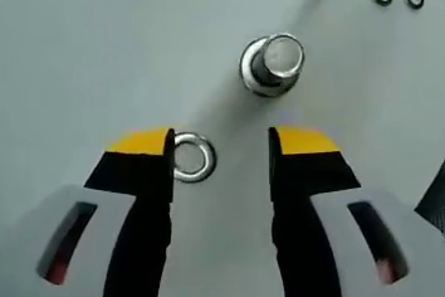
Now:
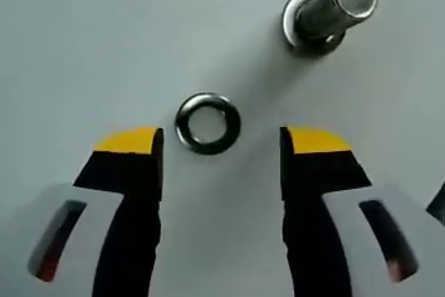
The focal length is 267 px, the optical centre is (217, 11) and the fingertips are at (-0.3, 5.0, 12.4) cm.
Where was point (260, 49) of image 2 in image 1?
[228, 91]
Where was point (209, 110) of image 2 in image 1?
[188, 146]
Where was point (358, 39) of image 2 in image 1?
[321, 70]
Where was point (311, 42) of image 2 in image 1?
[268, 85]
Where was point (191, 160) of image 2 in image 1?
[179, 186]
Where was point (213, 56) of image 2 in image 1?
[188, 100]
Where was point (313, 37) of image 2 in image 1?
[268, 83]
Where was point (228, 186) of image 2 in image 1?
[213, 208]
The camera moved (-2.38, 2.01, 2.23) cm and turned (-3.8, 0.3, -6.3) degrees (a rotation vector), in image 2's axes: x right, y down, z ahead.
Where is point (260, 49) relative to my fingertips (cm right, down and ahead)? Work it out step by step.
Same point in image 1: (228, 91)
Lens distortion: small
Corrected for the turn = (228, 91) rotated by (3.8, -0.3, 6.3) degrees = (219, 73)
Parallax in x = 219 - 260 = -41 px
Pixels from centre = 219 - 217 = 2 px
Depth = (focal length × move right - pixels from centre × move ahead) / parallax = (267 × (-2.38) - 2 × 2.23) / (-41) = (-635.46 - 4.46) / (-41) = -639.92 / (-41) = 15.6 cm
Right of the camera = (x - centre x) × depth / focal length = (260 - 217) × 15.6 / 267 = 2.5 cm
Down from the camera = (y - centre y) × depth / focal length = (49 - 11) × 15.6 / 267 = 2.2 cm
From the fingertips = (right, down, depth) - fingertips = (2.5, 2.2, 15.6) - (-0.3, 5.0, 12.4) = (2.8, -2.8, 3.2) cm
Between the fingers? no
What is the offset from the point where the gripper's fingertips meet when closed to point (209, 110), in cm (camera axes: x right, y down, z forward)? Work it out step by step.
Same point in image 1: (188, 146)
Lens distortion: too large to triangulate
Depth ≈ 14.3 cm
Right of the camera ≈ -0.5 cm
Down from the camera ≈ 5.5 cm
From the fingertips = (right, down, depth) - fingertips = (-0.5, 5.5, 14.3) - (-0.3, 5.0, 12.4) = (-0.2, 0.5, 1.9) cm
Between the fingers? no
